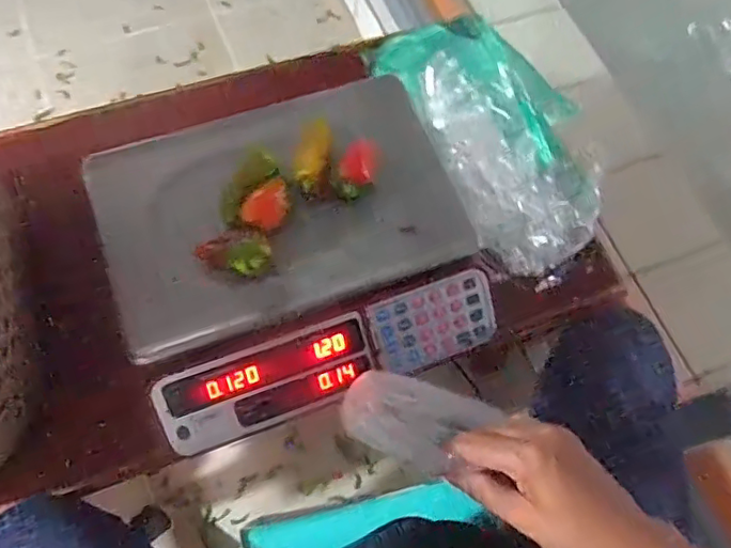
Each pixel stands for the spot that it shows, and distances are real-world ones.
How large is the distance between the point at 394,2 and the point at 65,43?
734 mm

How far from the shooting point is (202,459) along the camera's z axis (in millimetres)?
961

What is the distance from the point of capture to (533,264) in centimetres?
65.9

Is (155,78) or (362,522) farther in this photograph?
(155,78)

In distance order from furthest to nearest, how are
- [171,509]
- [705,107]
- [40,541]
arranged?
[705,107]
[171,509]
[40,541]

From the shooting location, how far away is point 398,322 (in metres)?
0.589

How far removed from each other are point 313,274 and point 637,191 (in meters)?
1.189

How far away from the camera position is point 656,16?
1.055 meters

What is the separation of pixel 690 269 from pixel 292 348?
4.131 feet

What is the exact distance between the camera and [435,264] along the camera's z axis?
23.23 inches

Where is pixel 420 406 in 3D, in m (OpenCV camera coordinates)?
(0.040, 0.097, 0.434)

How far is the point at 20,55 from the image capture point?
1.301 metres

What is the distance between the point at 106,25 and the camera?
1.356m

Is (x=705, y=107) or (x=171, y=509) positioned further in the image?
(x=705, y=107)

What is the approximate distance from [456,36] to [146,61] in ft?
2.707

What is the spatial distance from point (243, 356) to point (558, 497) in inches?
12.47

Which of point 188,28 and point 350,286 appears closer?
point 350,286

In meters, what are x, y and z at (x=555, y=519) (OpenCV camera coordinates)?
(0.114, 0.148, 0.355)

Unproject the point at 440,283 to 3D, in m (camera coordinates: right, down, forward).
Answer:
(0.075, 0.010, 0.596)

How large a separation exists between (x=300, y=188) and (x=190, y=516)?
0.630 metres

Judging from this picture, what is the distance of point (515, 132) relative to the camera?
68.1cm

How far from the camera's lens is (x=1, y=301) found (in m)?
0.522

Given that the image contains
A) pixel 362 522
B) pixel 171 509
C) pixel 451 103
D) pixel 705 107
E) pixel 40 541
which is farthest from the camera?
pixel 705 107
